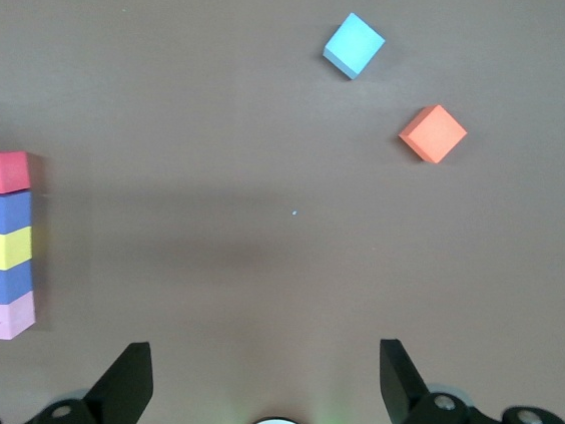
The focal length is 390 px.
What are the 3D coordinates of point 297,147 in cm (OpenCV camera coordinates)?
(2.4, -10.3, 62.3)

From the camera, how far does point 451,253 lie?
64.2 centimetres

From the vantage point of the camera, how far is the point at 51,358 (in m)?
0.733

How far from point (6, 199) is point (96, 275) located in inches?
7.27

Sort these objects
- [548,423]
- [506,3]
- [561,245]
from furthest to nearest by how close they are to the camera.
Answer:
[561,245] → [506,3] → [548,423]

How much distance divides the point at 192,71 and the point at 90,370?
57.4 cm

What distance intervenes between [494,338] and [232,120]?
58.3cm

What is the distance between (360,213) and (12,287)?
582 mm

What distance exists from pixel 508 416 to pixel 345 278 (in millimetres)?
573

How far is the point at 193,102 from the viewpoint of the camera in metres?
0.619

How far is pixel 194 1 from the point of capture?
1.927ft

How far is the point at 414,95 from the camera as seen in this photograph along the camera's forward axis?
59.4 cm

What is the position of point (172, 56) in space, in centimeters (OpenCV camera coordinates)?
(-17.2, -24.4, 60.6)

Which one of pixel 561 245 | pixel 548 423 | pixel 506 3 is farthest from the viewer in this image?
pixel 561 245

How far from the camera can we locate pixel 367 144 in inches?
24.21

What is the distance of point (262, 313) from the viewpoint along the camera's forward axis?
2.252 ft

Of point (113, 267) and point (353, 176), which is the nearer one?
point (353, 176)

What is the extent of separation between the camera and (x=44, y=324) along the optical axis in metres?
0.718

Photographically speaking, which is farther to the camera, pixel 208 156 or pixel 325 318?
pixel 325 318

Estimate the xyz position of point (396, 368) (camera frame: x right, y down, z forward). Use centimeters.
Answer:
(3.7, 5.1, 12.7)

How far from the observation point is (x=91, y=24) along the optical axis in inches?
23.79

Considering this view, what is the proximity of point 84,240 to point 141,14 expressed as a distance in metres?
0.385
